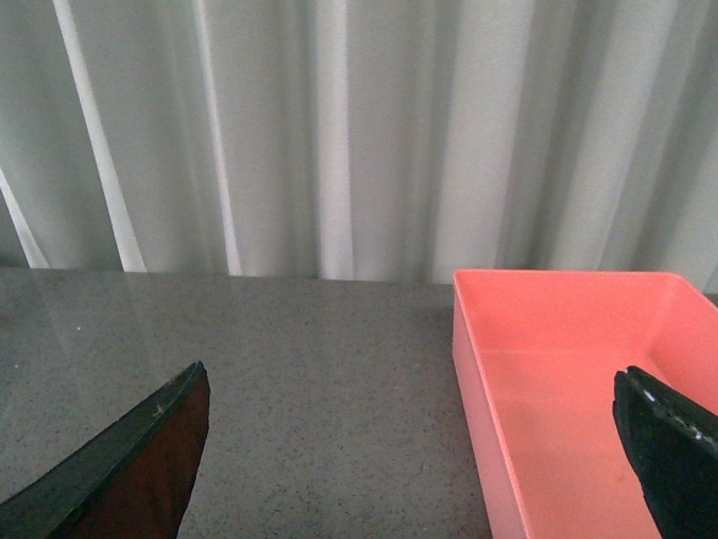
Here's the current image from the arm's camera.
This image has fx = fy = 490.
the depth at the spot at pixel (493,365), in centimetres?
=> 53.4 cm.
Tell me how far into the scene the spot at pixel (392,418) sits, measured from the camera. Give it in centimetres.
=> 46.9 cm.
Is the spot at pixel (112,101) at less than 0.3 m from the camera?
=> No.
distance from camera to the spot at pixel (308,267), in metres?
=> 0.729 m.
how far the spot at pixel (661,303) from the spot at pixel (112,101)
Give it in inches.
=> 26.9 in.
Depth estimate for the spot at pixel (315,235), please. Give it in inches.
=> 27.6 in.
